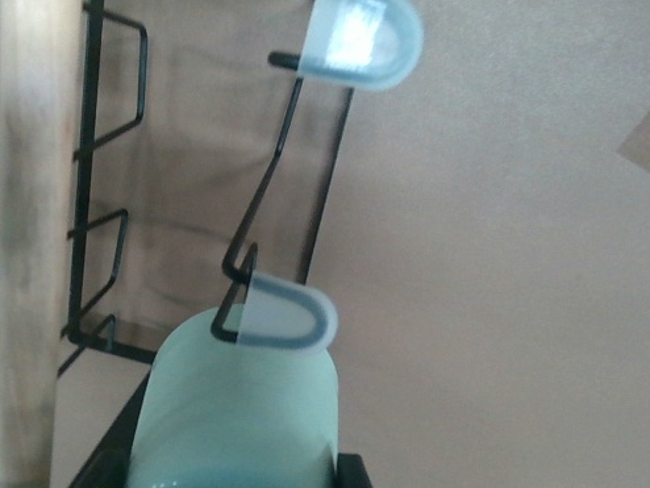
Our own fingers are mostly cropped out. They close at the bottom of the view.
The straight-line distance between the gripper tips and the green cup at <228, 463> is forty-one millimetres.
